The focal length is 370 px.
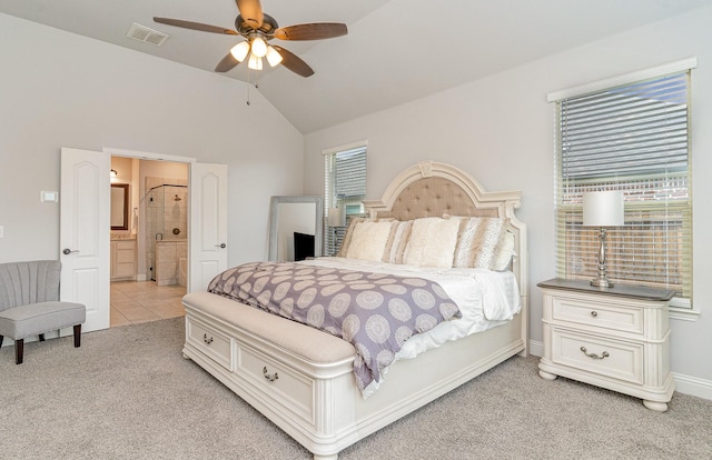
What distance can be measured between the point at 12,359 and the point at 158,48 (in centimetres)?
354

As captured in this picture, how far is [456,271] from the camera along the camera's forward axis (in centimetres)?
294

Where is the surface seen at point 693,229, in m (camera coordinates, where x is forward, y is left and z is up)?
(2.53, -2.33, 0.00)

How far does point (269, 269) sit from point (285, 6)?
245cm

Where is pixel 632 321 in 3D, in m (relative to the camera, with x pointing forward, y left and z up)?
(2.39, -1.79, -0.60)

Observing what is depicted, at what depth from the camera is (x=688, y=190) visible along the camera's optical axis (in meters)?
2.57

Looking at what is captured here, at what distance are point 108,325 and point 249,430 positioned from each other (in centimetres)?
310

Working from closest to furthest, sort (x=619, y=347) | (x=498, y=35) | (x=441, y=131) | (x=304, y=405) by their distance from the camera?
(x=304, y=405) → (x=619, y=347) → (x=498, y=35) → (x=441, y=131)

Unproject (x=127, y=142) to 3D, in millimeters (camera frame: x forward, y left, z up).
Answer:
(4387, 2728, 1042)

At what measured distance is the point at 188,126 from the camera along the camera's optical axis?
4.88m

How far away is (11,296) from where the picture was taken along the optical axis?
3.50m

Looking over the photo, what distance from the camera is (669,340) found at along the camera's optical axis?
8.52ft

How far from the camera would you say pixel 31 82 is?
3777 millimetres

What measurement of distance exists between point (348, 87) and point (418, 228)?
7.07 feet

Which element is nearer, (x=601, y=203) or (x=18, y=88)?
(x=601, y=203)

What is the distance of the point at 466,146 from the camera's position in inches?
151

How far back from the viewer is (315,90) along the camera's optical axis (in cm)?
493

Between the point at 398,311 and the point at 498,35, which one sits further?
the point at 498,35

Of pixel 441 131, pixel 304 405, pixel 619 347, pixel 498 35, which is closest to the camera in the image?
pixel 304 405

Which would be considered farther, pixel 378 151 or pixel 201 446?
pixel 378 151

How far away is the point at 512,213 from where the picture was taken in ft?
11.0

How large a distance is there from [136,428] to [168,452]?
1.24 ft

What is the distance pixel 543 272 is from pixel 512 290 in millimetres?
445
